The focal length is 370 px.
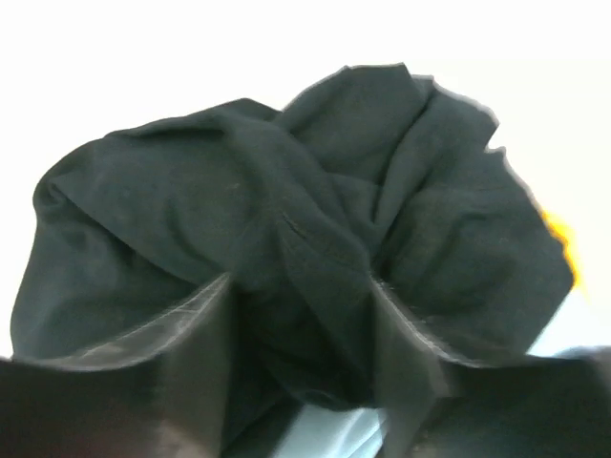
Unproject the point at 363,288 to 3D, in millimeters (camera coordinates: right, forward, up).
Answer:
(20, 129, -20)

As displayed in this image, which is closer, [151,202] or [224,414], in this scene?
[224,414]

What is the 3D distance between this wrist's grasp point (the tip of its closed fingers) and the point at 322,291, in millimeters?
25

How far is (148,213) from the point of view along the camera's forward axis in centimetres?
14.8

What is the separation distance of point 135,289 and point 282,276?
0.200 feet

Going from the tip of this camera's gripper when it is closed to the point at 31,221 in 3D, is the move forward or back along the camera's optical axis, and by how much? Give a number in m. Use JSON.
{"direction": "forward", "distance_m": 0.251}

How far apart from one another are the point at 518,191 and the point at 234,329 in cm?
13.2

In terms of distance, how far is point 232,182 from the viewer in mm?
150

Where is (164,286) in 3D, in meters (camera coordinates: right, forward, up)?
(-0.055, 0.148, -0.023)

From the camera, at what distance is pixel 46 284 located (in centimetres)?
15.5

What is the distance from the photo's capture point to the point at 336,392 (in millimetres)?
131

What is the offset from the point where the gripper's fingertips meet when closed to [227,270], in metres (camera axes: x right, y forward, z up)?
(-0.026, -0.011, 0.006)

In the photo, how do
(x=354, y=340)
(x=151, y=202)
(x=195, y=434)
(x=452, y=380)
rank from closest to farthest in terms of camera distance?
(x=452, y=380), (x=195, y=434), (x=354, y=340), (x=151, y=202)

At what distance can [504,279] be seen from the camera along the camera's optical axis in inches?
5.57

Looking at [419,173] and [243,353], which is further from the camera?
[419,173]

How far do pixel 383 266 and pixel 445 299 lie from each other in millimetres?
26

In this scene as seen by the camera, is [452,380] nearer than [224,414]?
Yes

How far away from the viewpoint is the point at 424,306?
0.138 metres

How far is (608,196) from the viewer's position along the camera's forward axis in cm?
26.3

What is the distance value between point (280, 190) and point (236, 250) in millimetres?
28

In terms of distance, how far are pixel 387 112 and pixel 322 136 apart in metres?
0.035

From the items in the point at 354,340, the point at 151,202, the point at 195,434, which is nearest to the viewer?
the point at 195,434

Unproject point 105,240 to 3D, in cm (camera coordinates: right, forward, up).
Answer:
(-8.3, 15.5, -0.5)

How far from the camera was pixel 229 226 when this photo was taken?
14.3 centimetres

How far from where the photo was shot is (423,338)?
0.269 feet

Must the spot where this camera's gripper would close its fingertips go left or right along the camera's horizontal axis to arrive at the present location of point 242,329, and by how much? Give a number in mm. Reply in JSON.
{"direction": "left", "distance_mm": 21}

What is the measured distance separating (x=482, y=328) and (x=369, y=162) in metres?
0.079
